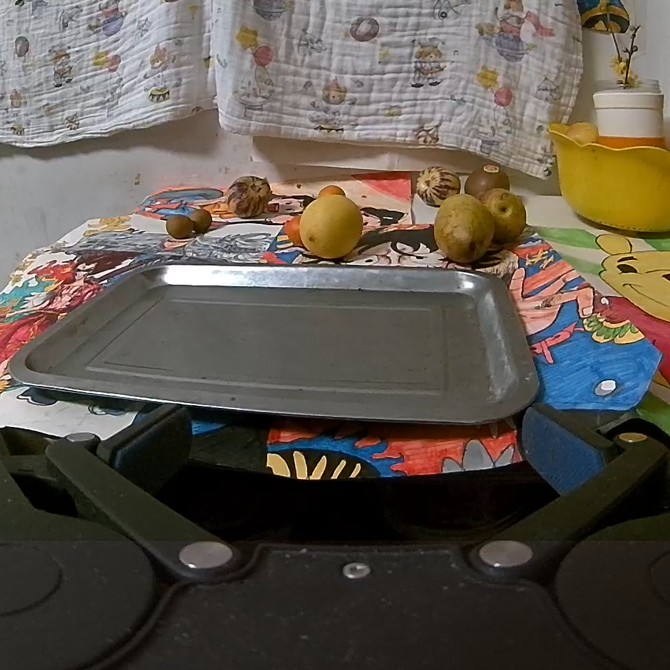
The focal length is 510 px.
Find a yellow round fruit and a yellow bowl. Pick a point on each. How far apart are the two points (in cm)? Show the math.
Yellow round fruit: at (330, 225), depth ≈ 43.6 cm
Yellow bowl: at (632, 183), depth ≈ 45.2 cm
Difference across the image ≈ 30.2 cm
Depth difference = 45.2 - 43.6 = 1.6 cm
Distance = √(difference across the image² + depth difference²) = √(30.2² + 1.6²) = 30.2 cm
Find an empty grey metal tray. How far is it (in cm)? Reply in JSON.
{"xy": [495, 361], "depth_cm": 27.1}
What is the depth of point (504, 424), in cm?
22.4
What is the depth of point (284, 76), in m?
0.59
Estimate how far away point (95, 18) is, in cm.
61.2
